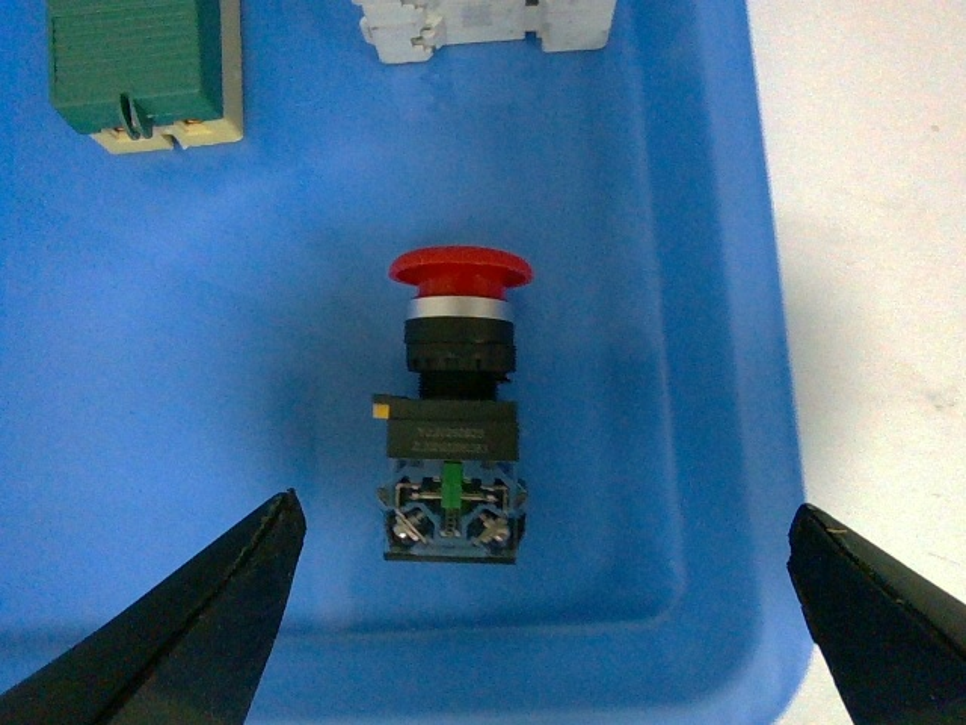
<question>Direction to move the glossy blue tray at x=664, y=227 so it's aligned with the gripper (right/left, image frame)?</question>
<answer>Left.</answer>
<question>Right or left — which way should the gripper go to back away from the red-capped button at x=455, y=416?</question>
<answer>Right.</answer>
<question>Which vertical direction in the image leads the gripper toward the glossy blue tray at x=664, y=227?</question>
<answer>Up.</answer>
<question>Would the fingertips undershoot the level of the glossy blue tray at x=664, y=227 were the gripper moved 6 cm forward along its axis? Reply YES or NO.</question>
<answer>YES.</answer>
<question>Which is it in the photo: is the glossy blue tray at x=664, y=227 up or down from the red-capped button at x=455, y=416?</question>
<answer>Up.</answer>
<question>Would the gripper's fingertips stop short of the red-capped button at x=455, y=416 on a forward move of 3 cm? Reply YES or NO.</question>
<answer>YES.</answer>
